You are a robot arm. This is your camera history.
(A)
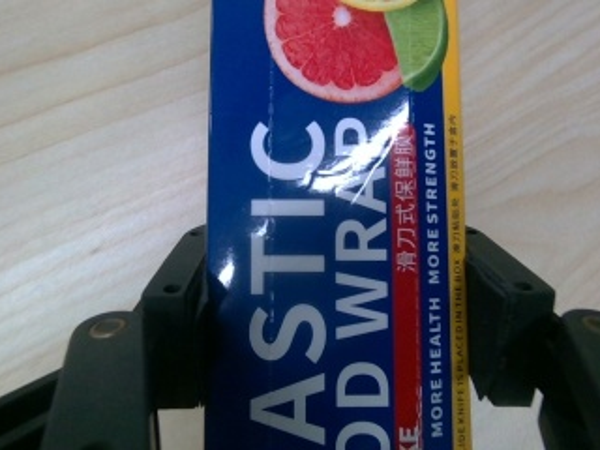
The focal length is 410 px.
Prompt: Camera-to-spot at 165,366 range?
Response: That's 7.5 cm.

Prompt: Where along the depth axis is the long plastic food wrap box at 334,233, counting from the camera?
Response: Depth: 8.5 cm.

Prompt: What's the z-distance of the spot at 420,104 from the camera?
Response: 8.9 cm, roughly.

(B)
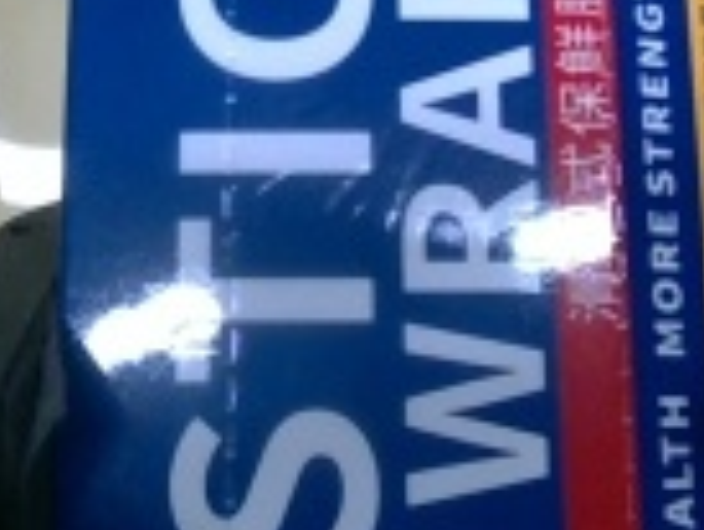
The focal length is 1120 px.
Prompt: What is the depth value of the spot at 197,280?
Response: Maybe 8.5 cm.

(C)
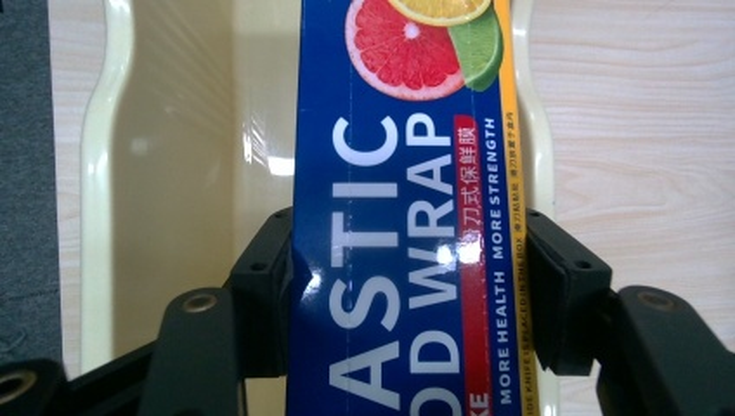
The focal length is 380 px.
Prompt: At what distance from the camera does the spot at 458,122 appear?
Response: The camera is 9.1 cm from the spot at 458,122.

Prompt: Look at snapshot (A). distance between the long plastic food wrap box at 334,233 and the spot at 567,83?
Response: 13.1 cm or so.

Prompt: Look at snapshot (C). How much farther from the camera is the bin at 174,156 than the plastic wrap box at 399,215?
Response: About 9.0 cm.

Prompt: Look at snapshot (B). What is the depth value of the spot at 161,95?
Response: I'd say 8.6 cm.

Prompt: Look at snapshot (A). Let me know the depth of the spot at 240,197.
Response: Its depth is about 8.5 cm.

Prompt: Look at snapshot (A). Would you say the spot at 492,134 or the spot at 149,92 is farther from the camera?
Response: The spot at 492,134 sits farther back.

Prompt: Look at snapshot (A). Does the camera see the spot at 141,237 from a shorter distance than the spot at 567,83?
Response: yes

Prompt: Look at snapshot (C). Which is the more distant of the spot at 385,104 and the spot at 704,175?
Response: The farther one is the spot at 704,175.

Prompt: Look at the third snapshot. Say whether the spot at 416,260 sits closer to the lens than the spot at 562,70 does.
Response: yes

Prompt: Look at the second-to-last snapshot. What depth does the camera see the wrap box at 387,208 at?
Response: 8.6 cm, roughly.

